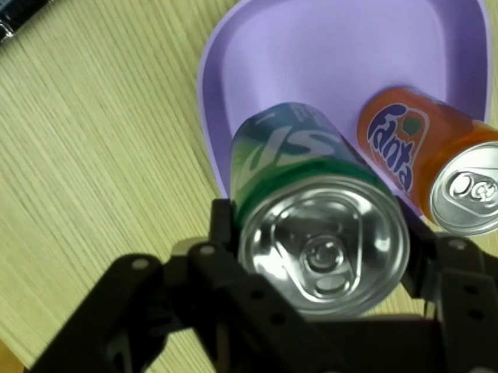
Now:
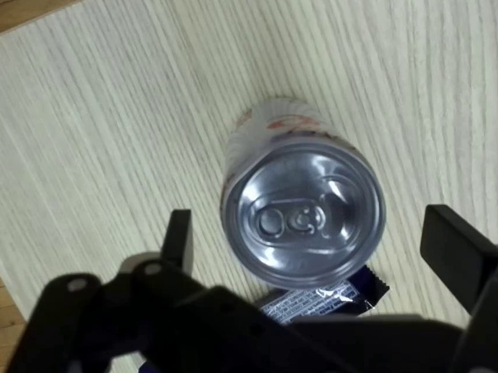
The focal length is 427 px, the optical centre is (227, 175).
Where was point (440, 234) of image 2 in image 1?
on the gripper
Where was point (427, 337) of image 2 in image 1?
on the gripper
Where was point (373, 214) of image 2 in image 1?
moved
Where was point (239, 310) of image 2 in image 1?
on the gripper
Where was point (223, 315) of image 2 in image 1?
on the gripper
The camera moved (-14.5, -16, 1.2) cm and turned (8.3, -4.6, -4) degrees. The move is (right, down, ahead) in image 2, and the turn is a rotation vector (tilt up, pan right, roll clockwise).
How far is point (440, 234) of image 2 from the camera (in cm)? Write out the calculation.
In image 1: it moves with the camera, so can't triangulate
Depth by eye: about 14.4 cm
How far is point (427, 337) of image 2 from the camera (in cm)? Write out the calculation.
In image 1: it moves with the camera, so can't triangulate
Depth by eye: about 8.8 cm
